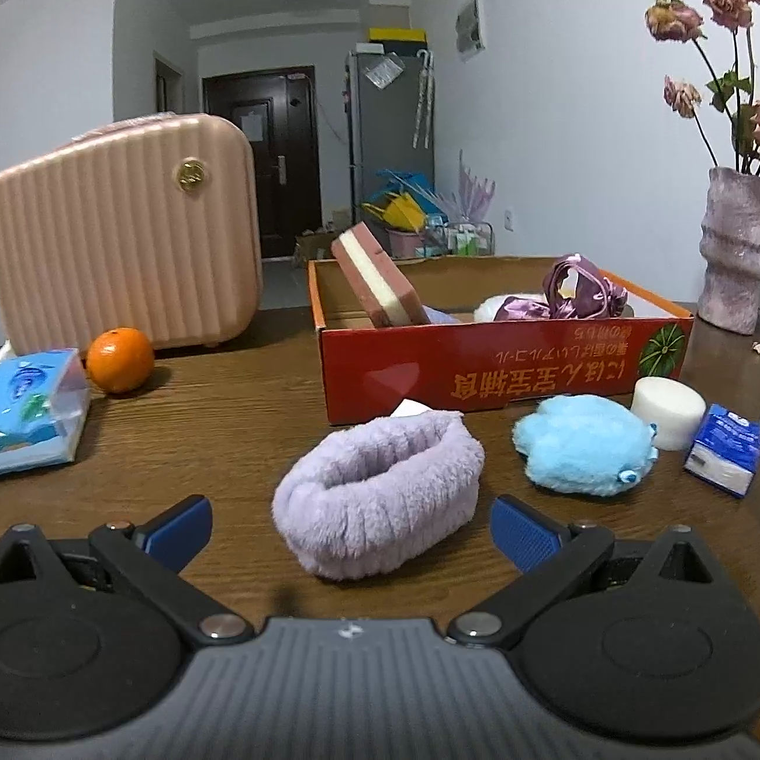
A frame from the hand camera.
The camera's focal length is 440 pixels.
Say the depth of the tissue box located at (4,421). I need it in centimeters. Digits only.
23.4
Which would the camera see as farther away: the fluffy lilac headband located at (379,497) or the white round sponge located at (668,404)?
white round sponge
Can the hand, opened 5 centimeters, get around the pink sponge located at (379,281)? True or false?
true
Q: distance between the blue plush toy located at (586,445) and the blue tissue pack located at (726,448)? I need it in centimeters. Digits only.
11.9
